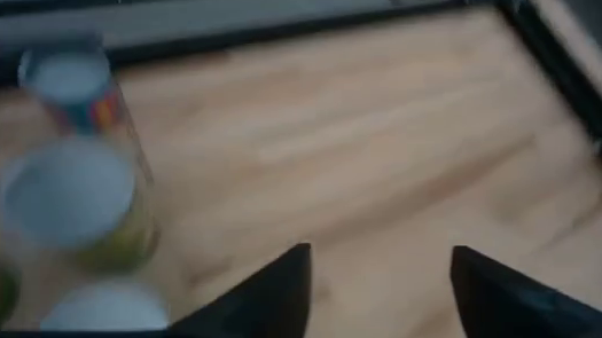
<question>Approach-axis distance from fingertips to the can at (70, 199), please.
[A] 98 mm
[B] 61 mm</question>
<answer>A</answer>
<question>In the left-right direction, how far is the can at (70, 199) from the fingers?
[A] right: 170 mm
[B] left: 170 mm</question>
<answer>B</answer>
